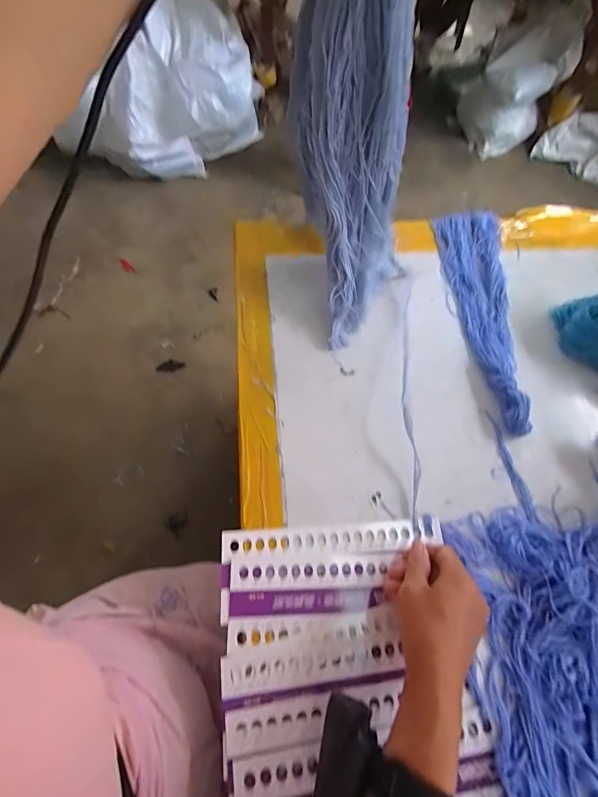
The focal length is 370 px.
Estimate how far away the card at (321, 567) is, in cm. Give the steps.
Edge pixels: (221, 558), (442, 542)
True span ≈ 23.6 cm
Span in the image = √((442 − 221)² + (558 − 542)²) = 222 px
Depth = focal length × true span / span in the image = 370 × 23.6 / 222 = 39.3 cm
